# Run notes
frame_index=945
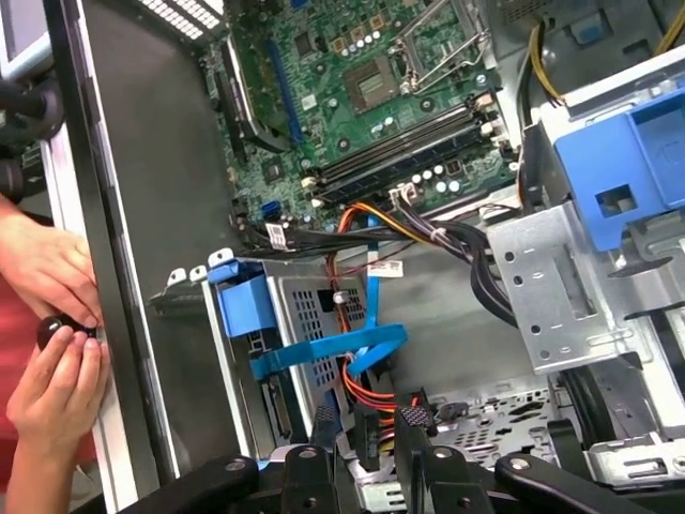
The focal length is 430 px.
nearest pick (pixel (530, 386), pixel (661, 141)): pixel (661, 141)
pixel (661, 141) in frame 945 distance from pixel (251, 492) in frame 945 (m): 0.172
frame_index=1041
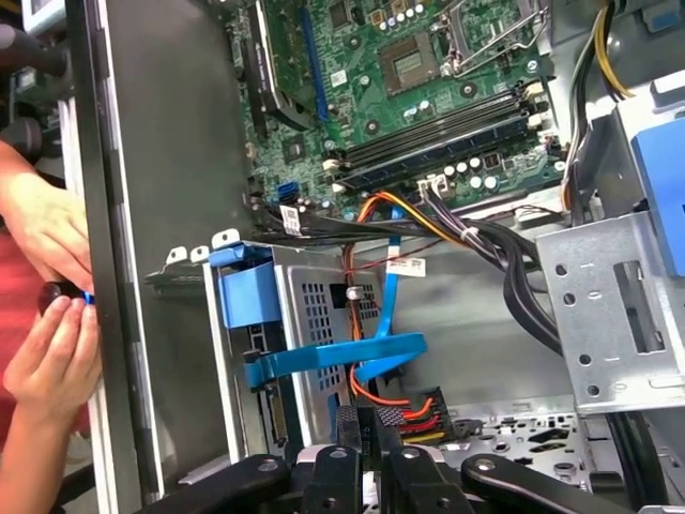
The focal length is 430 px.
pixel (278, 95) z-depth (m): 0.296
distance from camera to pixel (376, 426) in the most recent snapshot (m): 0.141
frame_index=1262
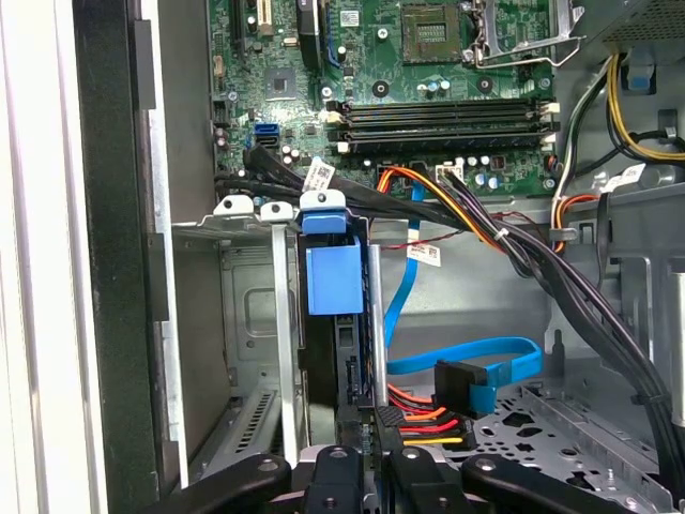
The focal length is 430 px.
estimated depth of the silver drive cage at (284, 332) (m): 0.168
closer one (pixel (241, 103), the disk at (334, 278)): disk at (334, 278)
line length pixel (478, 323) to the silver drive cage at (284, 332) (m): 0.207
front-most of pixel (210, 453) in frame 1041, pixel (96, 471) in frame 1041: pixel (210, 453) in frame 1041
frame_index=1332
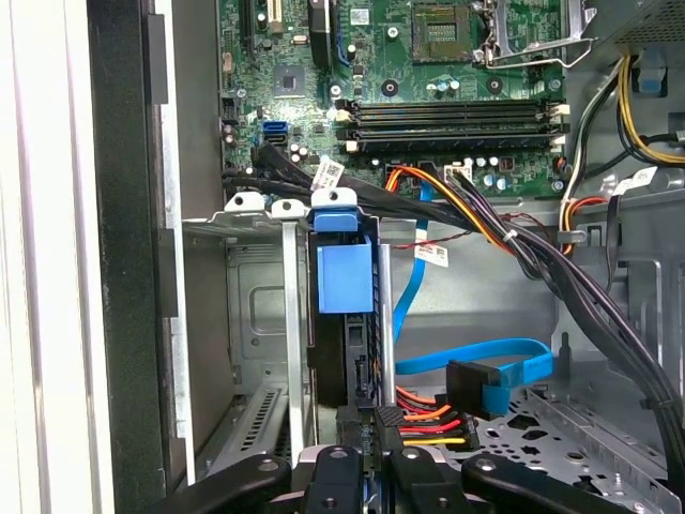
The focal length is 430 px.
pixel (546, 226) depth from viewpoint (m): 0.311
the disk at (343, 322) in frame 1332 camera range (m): 0.169
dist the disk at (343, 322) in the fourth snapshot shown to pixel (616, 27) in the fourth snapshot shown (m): 0.255
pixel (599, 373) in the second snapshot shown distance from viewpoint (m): 0.137
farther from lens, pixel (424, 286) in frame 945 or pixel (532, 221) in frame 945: pixel (424, 286) in frame 945
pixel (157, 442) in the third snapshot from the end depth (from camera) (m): 0.215
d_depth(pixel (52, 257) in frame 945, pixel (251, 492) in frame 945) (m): 0.379
